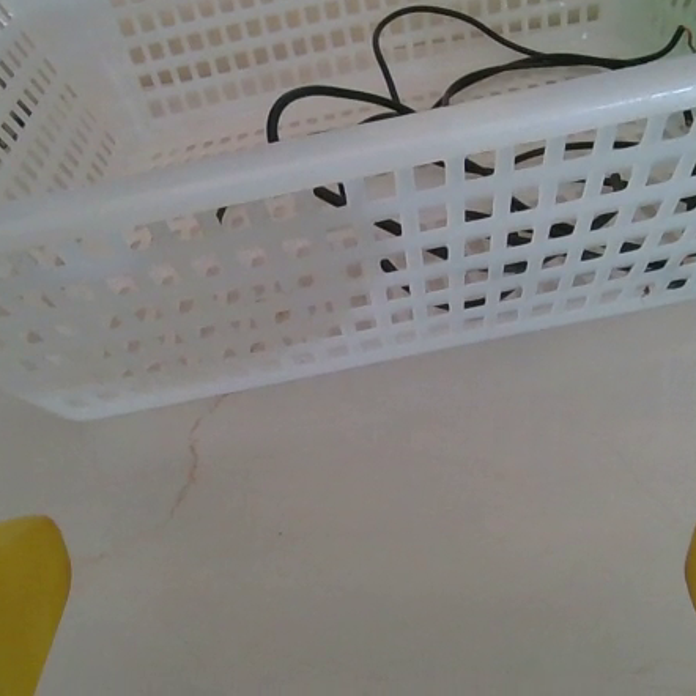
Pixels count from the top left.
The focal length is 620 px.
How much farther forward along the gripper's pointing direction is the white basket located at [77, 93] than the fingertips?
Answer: Approx. 23.2 centimeters.
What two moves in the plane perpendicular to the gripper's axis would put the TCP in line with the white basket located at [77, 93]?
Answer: You'd move 13.6 centimeters left and 4.2 centimeters up.
